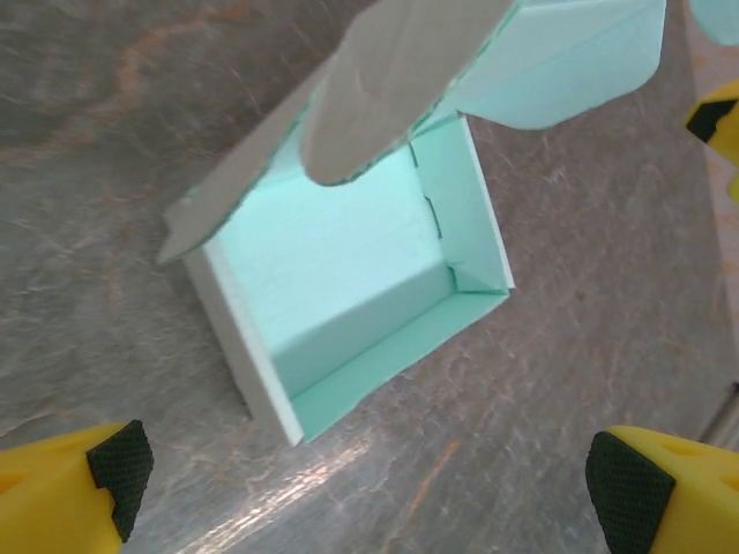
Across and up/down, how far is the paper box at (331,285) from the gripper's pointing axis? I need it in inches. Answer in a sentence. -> It's 0.8 inches left and 1.3 inches down.
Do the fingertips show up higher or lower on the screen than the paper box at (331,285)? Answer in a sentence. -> The fingertips are lower in the camera image.
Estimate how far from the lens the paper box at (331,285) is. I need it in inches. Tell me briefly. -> Looks like 9.2 inches.
